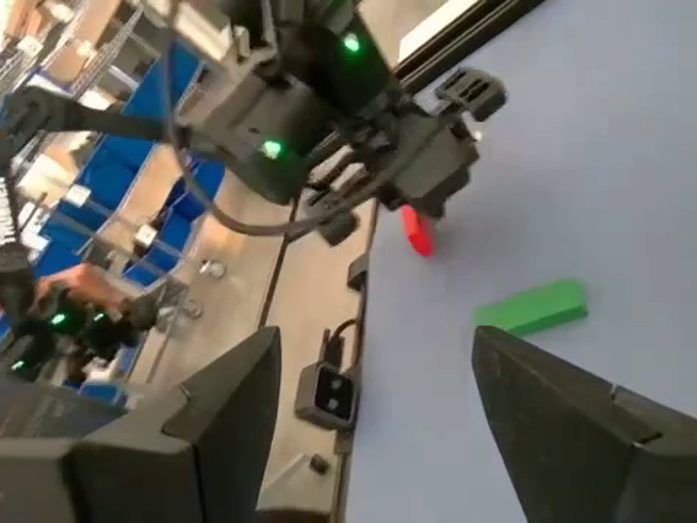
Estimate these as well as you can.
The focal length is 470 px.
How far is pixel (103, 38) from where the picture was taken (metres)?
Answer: Approximately 3.300 metres
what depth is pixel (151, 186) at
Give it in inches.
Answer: Approximately 120.8 inches
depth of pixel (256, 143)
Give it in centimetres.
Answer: Approximately 27.5 centimetres
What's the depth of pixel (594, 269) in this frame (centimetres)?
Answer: Approximately 31.3 centimetres
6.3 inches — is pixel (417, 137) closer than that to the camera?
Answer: No
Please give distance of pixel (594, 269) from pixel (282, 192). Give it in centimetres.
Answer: Approximately 20.9 centimetres
